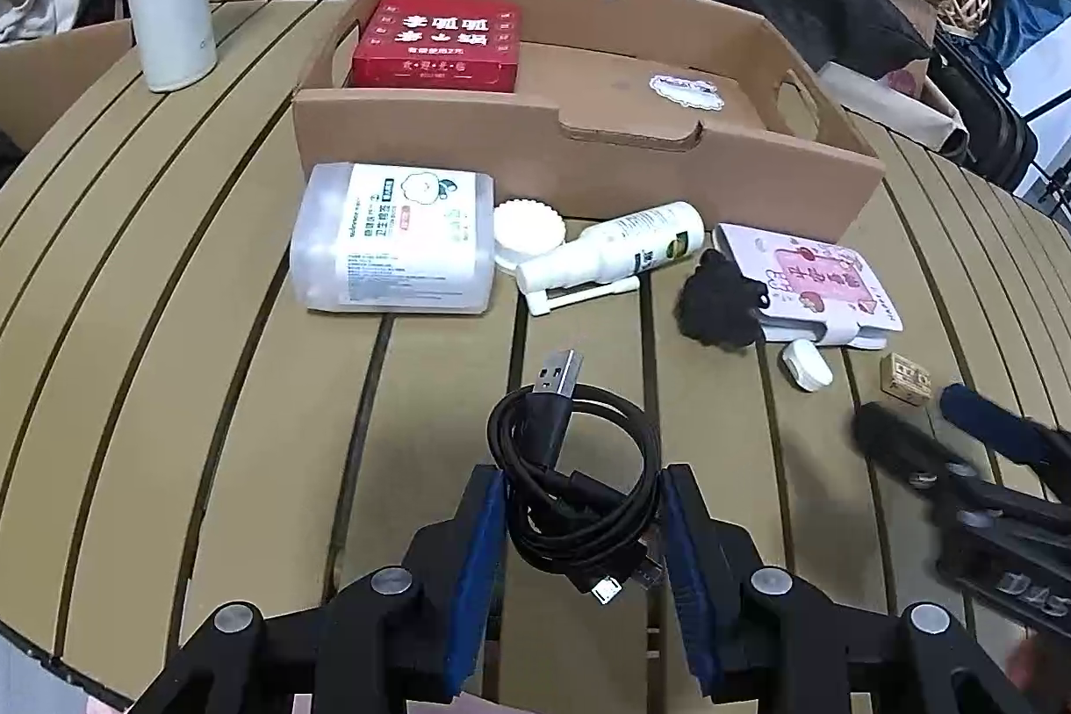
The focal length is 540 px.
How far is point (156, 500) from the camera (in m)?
0.156
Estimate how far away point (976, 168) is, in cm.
51.3
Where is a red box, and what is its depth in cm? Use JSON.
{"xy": [437, 46], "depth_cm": 29.2}
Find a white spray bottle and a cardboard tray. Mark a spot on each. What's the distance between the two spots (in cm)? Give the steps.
White spray bottle: pixel (621, 249), depth ≈ 24.4 cm
Cardboard tray: pixel (585, 143), depth ≈ 24.0 cm
Offset across the image ≈ 5.3 cm
Depth offset = 24.4 − 24.0 = 0.4 cm
Straight-line distance = √(offset across the image² + depth offset²) = √(5.3² + 0.4²) = 5.3 cm
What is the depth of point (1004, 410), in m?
0.181
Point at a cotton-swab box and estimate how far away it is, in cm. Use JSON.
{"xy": [396, 241], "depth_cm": 19.5}
